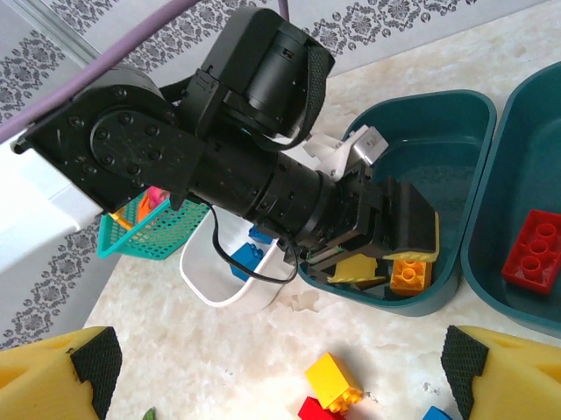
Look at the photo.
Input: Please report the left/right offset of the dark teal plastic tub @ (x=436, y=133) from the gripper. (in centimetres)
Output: 18.9 centimetres to the right.
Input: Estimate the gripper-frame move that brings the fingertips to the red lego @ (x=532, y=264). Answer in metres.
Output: 0.205 metres to the right, 0.086 metres down, 0.162 metres forward.
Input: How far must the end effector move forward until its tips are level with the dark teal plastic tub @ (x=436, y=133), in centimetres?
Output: 34.4 centimetres.
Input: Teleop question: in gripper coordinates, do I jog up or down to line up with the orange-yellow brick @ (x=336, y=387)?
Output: Down.
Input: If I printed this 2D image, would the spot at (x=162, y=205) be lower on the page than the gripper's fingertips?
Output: No.
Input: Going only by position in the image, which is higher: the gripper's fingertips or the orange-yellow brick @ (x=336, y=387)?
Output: The gripper's fingertips.
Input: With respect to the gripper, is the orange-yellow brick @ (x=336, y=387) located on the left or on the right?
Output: Right.
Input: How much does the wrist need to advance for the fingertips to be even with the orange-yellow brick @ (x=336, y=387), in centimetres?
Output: 13.9 centimetres.
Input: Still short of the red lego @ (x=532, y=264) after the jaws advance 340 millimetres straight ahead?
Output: No.
